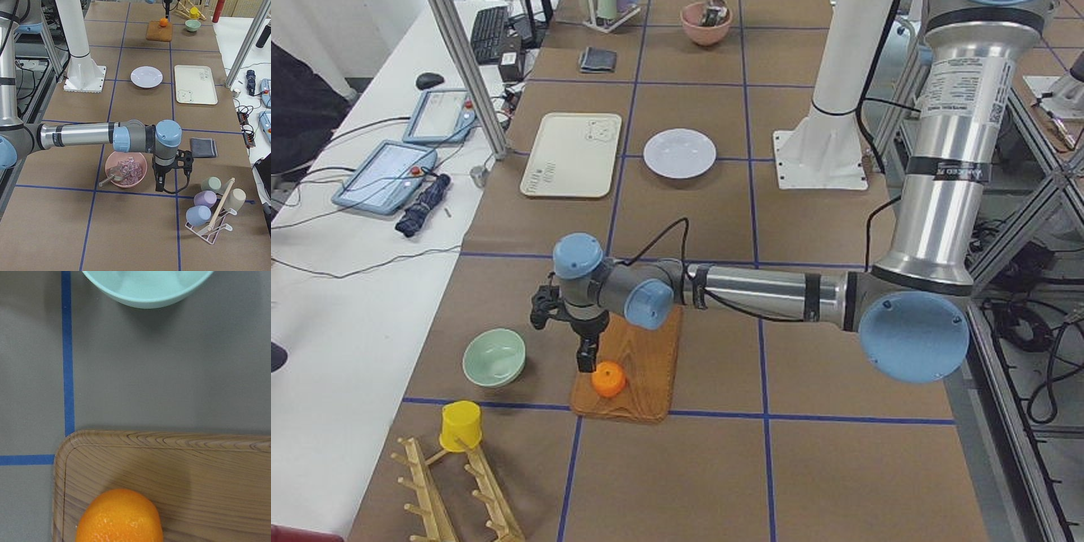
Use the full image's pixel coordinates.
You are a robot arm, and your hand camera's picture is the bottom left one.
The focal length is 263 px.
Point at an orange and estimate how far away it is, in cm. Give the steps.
Position in the image: (119, 517)
Edge pixels: (83, 515), (158, 515)
Apparent size = 158 - 83 = 75 px
Actual size ≈ 6.1 cm
Distance from the camera = focal length * actual size / apparent size = 263 * 6.1 / 75 = 21.4 cm
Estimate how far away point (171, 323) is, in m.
0.266
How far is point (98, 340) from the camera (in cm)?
26.8
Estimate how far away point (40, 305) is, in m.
0.273
